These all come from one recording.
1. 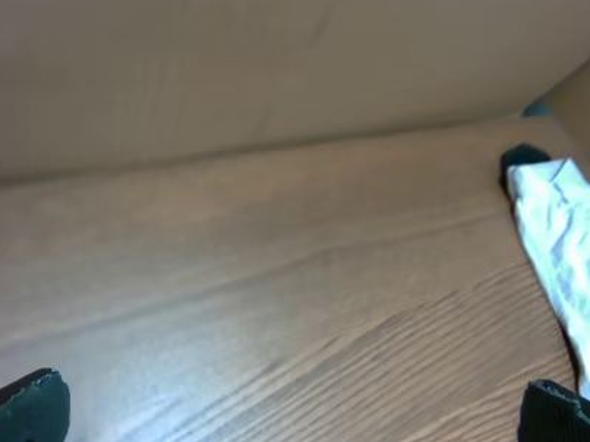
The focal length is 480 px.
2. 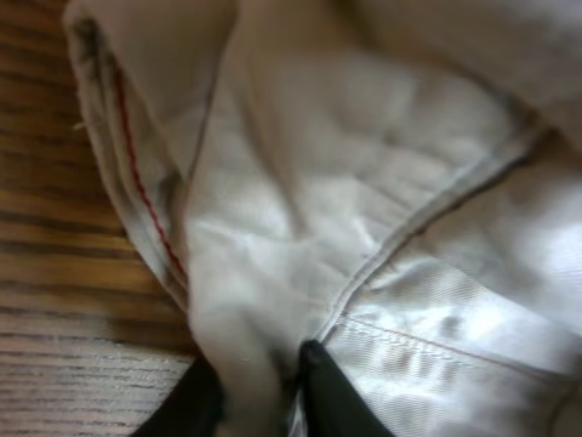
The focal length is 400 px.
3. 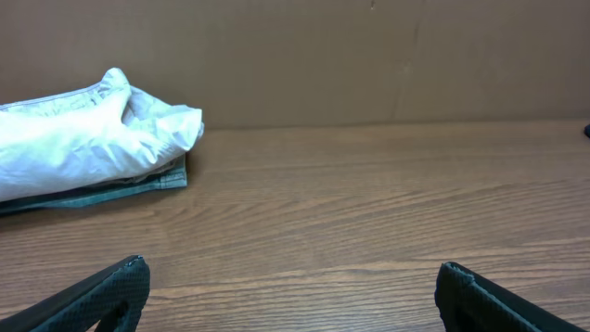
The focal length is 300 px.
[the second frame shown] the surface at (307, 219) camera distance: 3.7 inches
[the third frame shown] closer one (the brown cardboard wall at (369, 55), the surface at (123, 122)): the surface at (123, 122)
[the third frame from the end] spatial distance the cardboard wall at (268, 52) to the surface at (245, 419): 13.6 inches
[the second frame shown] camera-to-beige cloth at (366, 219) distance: 3.9 inches
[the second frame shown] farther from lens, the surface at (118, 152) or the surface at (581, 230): the surface at (581, 230)
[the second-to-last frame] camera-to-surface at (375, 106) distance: 3.6 inches
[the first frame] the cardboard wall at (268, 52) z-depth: 18.0 inches
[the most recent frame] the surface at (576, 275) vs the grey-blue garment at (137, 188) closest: the surface at (576, 275)
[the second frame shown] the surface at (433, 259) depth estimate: 4.1 inches
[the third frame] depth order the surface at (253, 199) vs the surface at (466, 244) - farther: the surface at (253, 199)
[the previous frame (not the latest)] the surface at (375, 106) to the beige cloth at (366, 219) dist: 1.1 inches
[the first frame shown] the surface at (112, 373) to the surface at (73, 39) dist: 10.8 inches
